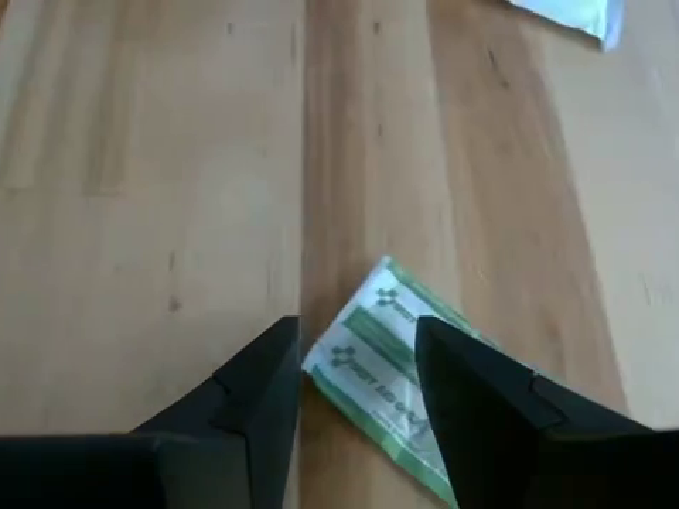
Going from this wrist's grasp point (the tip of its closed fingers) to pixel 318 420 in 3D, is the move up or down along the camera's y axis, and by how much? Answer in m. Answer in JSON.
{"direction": "down", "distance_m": 0.020}

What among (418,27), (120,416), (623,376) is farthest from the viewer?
(418,27)

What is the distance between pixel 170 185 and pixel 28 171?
0.034 metres

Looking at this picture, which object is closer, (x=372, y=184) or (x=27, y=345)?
(x=27, y=345)

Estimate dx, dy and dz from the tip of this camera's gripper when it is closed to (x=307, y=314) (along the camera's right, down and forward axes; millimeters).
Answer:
(-14, -4, 4)

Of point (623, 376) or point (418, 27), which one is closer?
point (623, 376)

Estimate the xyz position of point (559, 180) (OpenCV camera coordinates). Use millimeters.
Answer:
(70, -24, 148)

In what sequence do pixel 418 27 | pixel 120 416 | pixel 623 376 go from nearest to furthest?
pixel 120 416 → pixel 623 376 → pixel 418 27

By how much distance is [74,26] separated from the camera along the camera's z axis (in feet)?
0.420

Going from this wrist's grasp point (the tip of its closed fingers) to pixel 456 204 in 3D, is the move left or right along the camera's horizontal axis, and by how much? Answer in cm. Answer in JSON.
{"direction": "right", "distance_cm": 2.8}

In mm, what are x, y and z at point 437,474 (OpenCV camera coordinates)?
(23, 51, 106)

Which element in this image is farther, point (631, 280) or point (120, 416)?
point (631, 280)

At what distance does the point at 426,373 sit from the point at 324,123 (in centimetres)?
7.8

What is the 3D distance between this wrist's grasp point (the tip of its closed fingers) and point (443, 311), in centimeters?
2.3

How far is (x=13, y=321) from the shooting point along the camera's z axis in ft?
0.321

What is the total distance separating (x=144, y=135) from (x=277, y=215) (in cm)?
4.2

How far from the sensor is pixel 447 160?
0.461 ft

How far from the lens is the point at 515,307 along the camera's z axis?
128mm

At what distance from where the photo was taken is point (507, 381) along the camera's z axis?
7.3 cm

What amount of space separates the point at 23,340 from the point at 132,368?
24mm

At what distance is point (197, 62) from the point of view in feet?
0.436

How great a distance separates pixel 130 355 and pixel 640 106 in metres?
0.187

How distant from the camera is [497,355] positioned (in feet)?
0.271

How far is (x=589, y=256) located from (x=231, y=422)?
0.401 ft

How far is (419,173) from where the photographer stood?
13.6 centimetres

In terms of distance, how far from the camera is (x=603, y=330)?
0.432ft

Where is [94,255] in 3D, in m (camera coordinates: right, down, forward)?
(-0.059, 0.000, 0.107)
